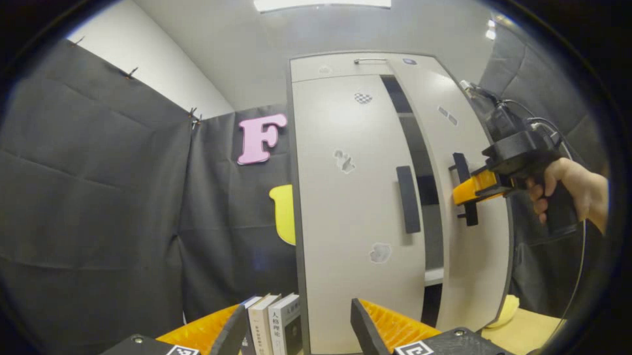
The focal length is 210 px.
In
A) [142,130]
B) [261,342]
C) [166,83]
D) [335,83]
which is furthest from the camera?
[166,83]

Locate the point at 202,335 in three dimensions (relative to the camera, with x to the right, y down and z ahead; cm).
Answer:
(-6.4, 10.1, 7.3)

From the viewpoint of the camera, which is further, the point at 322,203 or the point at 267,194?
the point at 267,194

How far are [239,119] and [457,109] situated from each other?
1.14m

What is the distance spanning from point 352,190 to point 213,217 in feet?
2.61

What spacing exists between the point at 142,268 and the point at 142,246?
0.12 meters

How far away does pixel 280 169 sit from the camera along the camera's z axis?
1010 millimetres

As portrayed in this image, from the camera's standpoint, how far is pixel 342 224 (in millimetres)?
418

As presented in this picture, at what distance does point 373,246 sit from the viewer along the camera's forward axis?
0.39m

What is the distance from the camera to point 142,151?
758 mm

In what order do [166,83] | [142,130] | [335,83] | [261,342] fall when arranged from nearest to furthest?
[261,342]
[335,83]
[142,130]
[166,83]

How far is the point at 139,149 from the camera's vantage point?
2.442ft

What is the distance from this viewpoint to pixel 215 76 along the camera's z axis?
2.09 m

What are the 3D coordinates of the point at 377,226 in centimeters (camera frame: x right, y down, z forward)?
(12.9, 11.2, 40.5)

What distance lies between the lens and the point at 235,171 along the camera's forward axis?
1.03 metres

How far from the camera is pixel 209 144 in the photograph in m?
1.11

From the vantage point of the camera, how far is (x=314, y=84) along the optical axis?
1.830 feet

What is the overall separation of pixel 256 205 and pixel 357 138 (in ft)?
2.17

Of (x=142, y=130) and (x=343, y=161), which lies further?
(x=142, y=130)

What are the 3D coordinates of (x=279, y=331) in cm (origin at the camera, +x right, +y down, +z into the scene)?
(-8.6, 44.7, 39.4)

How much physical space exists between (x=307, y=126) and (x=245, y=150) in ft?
2.24

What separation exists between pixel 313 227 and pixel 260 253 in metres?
0.58
